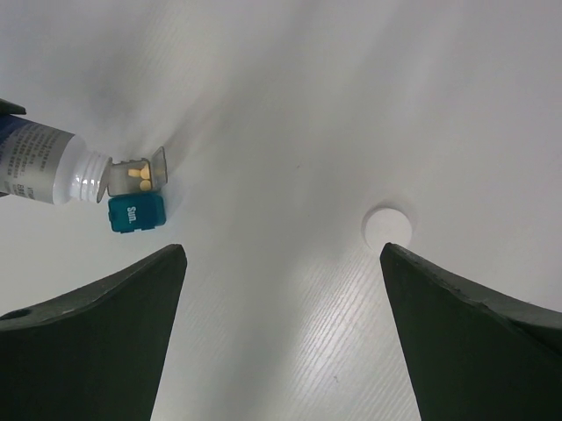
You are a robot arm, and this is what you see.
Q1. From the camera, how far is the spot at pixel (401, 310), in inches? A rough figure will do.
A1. 5 inches

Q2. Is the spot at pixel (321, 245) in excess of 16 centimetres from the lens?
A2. yep

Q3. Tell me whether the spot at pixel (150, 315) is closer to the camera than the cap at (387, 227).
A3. yep

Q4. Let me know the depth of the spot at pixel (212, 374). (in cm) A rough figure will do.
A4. 30 centimetres

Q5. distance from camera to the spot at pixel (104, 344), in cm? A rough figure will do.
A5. 8 centimetres

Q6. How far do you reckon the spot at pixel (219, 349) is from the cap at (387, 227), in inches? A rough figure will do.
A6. 7 inches

